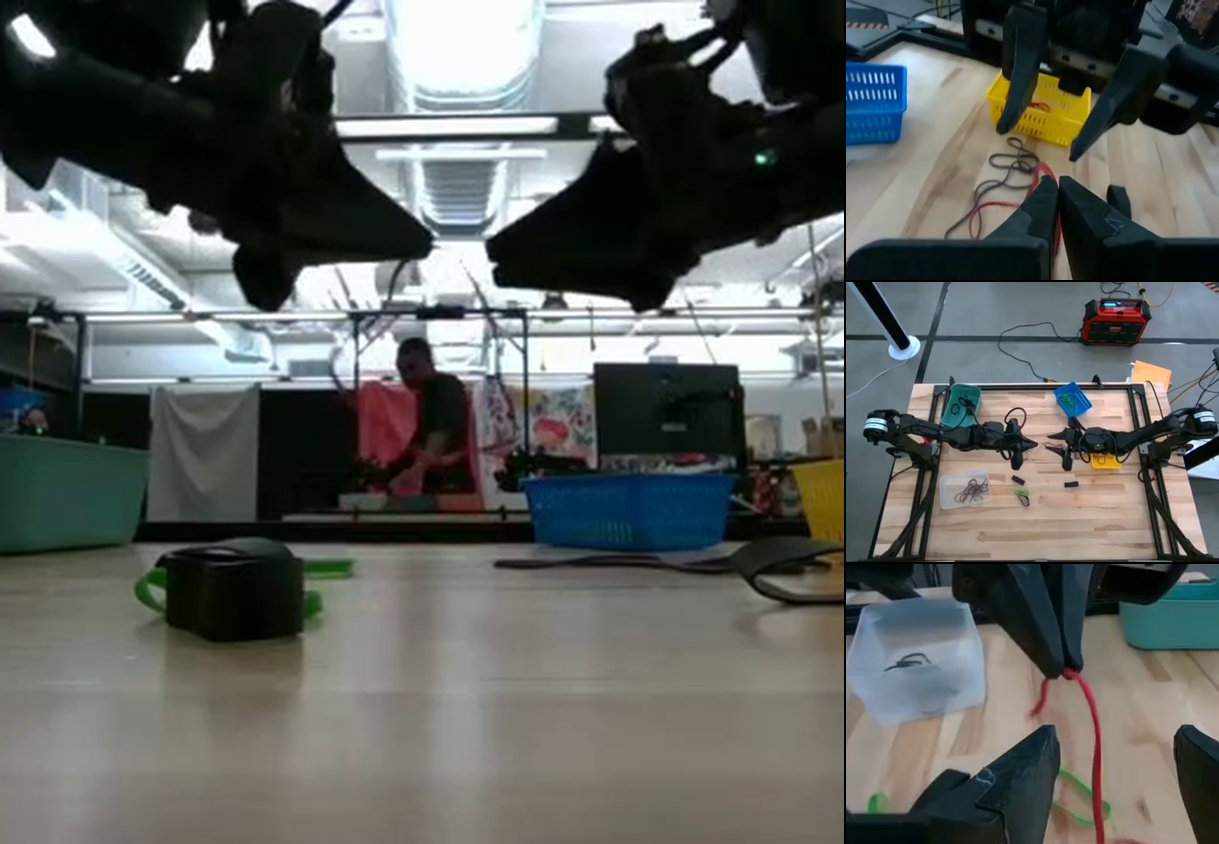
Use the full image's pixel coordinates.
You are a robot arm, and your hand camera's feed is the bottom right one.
### Camera-to-point at (1010,776) range?
7.3 centimetres or so.

### From the camera's point of view, is the point at (990,843) more than 8 centimetres away?
no

### As seen in the photo, which lies farther from the camera: the point at (1016,827) or the point at (1052,710)?
The point at (1052,710) is deeper.

### Who is nearer to the camera, the point at (1162,564) or the point at (890,803)?
The point at (1162,564).

### Roughly how far is the point at (1185,742) from the point at (890,803) in the actual scene?
Around 26.9 centimetres, point to point.

### Let me know the depth of the point at (1185,742).
The camera is 9.0 centimetres from the point at (1185,742).

### How much distance lies between the point at (1162,564) and the point at (1052,710), point to point?
My estimate is 21.3 centimetres.

### Tell me how far it is between the point at (1010,776) and the point at (1016,827).
I get 1.1 centimetres.

